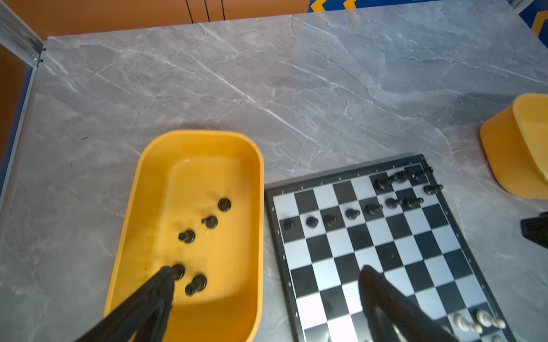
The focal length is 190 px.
Operator: Is the board near (411, 244) to the right of the tool center point of the end effector?
[a] Yes [b] No
Robot: [a]
Operator: In the picture, does the yellow tray near (197, 168) sit to the left or to the right of the jaws of the gripper?
[a] left [b] right
Robot: [a]
Operator: Does the yellow tray near (197, 168) need to move down or up in the image so that it reaches the board near (411, 244)?
[a] up [b] down
Robot: [b]
Operator: If the camera-carrying gripper advances 0.5 metres, do the fingertips travel past the point even with the yellow tray near (197, 168)?
[a] No [b] Yes
Robot: [b]
Operator: Does 0.062 metres of forward motion overshoot the board near (411, 244), in terms of where the gripper's fingertips end up?
[a] No [b] Yes
Robot: [a]
